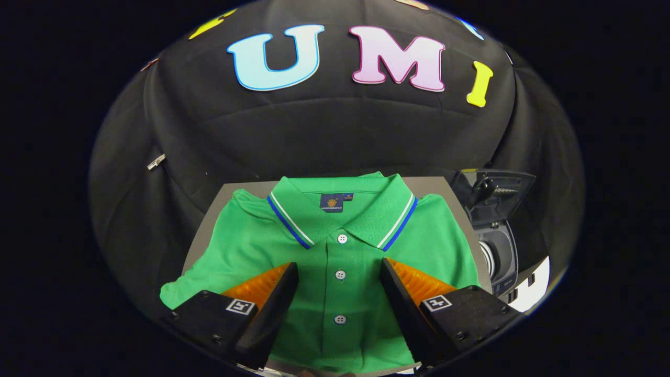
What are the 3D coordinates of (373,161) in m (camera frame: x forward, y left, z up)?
(0.702, -0.151, 0.168)

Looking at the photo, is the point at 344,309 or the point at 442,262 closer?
the point at 344,309

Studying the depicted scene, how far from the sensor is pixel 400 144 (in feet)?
2.115

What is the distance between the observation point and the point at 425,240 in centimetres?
14.2

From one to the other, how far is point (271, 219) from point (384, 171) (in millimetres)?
654

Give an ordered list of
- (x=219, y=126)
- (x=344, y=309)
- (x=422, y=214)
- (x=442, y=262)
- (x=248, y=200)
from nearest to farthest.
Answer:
(x=344, y=309) < (x=442, y=262) < (x=422, y=214) < (x=248, y=200) < (x=219, y=126)

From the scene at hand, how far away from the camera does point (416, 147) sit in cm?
65.7

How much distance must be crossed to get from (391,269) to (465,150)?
2.889 feet

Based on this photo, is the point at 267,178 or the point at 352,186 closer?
the point at 352,186

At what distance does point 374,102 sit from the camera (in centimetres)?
51.2

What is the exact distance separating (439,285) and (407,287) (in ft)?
0.075

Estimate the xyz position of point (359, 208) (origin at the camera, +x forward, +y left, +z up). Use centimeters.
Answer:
(17.6, -2.2, -1.5)

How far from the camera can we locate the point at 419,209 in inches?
6.55

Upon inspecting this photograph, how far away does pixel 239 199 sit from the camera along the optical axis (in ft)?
0.641

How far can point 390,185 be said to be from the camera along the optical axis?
0.175 metres

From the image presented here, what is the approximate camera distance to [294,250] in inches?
5.81

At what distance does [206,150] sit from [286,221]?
0.710 m
